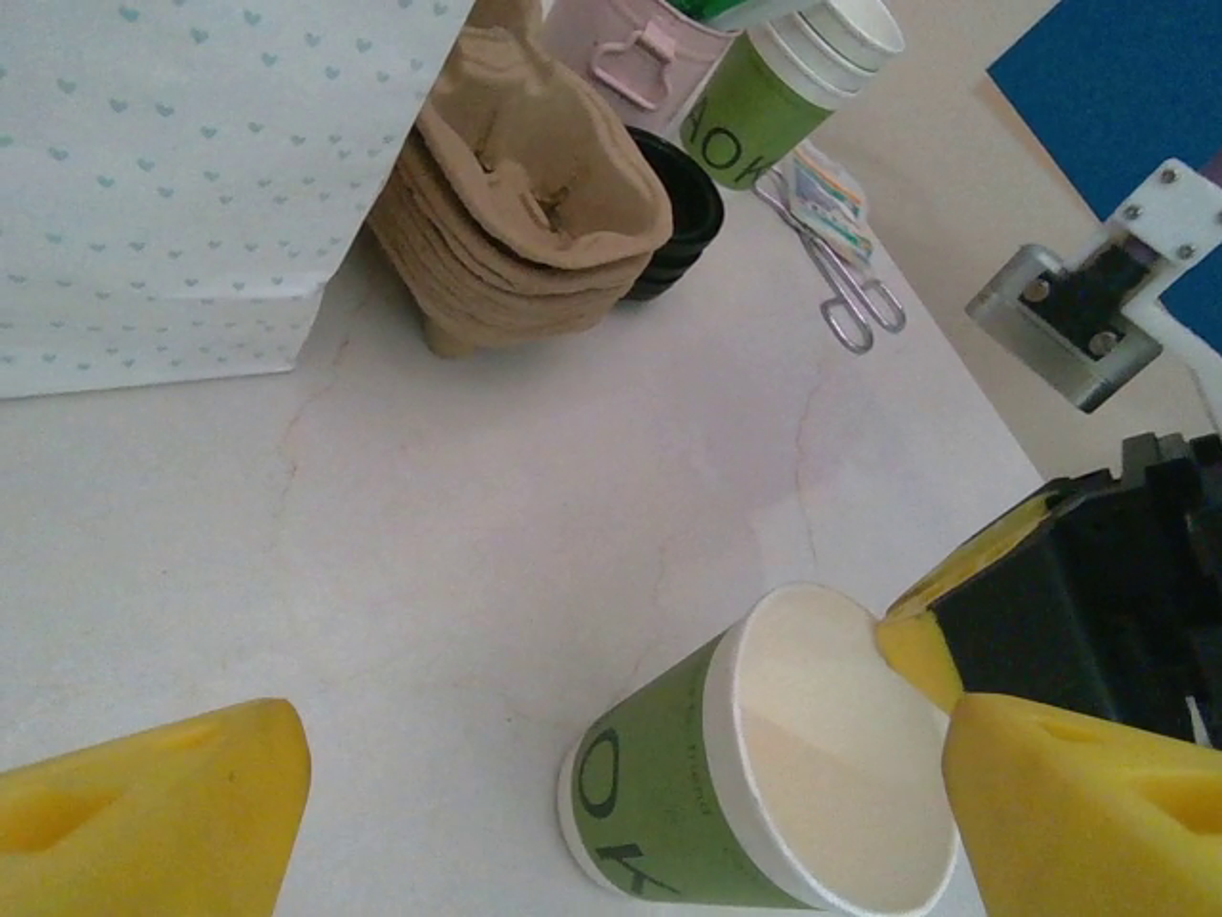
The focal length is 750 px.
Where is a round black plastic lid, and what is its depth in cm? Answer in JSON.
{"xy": [686, 201], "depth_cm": 41.3}
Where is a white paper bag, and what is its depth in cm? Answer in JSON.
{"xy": [170, 172], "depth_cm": 18.1}
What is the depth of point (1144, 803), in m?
0.064
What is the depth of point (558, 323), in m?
0.304
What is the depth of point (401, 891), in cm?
22.6
